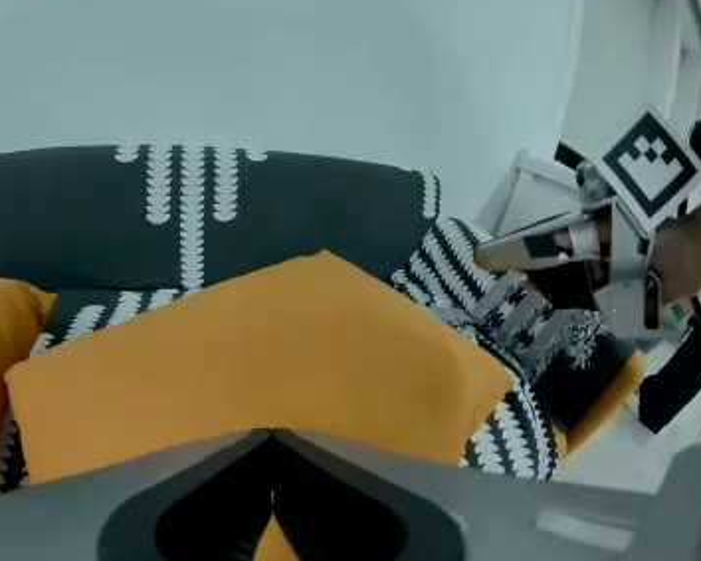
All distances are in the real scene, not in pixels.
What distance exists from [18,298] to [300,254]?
1.790ft

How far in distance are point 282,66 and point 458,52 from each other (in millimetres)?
504

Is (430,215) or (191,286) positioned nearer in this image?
(191,286)

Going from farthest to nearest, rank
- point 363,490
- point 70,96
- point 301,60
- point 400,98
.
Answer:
point 400,98 > point 301,60 > point 70,96 > point 363,490

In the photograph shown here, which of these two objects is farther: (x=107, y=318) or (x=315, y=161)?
(x=315, y=161)

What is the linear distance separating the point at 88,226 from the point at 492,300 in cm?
86.2

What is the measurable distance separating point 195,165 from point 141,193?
4.74 inches

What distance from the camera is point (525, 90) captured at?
35.09 inches

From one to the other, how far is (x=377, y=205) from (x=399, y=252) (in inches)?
5.87

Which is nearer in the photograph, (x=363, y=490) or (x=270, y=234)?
(x=363, y=490)

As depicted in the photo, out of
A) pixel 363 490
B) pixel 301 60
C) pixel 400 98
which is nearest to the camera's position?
pixel 363 490

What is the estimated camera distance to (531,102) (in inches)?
36.60

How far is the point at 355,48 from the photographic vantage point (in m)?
0.609

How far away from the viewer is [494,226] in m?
1.139

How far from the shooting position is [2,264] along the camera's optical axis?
35.5 cm

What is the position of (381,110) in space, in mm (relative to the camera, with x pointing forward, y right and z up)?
(715, 91, 428)

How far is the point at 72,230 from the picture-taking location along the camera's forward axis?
42.2 cm

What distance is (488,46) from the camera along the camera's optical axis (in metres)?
0.753

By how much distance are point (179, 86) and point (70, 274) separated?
17.96 inches

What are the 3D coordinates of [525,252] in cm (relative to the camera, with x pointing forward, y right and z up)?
(23.0, 13.8, 2.2)

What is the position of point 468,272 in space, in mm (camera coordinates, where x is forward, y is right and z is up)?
(725, 284, 20)

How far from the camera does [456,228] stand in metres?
0.800

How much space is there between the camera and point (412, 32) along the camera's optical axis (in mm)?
645
